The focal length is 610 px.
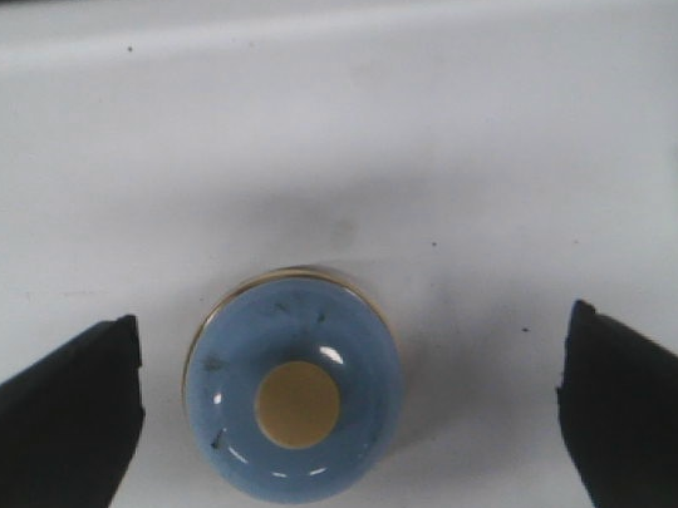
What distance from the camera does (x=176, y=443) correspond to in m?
0.189

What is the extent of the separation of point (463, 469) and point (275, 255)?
3.49 inches

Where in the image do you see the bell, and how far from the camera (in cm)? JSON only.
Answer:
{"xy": [294, 404], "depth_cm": 15.1}

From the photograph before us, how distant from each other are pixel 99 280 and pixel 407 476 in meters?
0.111

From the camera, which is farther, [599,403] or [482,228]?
[482,228]

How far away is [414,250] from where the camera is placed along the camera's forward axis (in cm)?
19.8

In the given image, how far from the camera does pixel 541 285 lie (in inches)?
7.92

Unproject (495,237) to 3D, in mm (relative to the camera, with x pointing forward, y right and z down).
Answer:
(201, 51, -5)

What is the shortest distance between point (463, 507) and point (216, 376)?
92 mm

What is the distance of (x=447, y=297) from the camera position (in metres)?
0.198

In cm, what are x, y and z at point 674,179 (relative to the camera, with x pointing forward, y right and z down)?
(20.7, 11.4, -2.5)

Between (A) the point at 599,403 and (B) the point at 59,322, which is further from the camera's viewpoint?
(B) the point at 59,322

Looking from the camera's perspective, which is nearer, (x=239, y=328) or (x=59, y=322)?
(x=239, y=328)

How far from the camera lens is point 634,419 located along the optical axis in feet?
0.276

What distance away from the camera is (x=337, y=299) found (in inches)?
6.44

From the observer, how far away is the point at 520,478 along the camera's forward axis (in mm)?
197

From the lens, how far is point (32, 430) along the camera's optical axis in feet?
0.247

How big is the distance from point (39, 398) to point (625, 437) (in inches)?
3.01
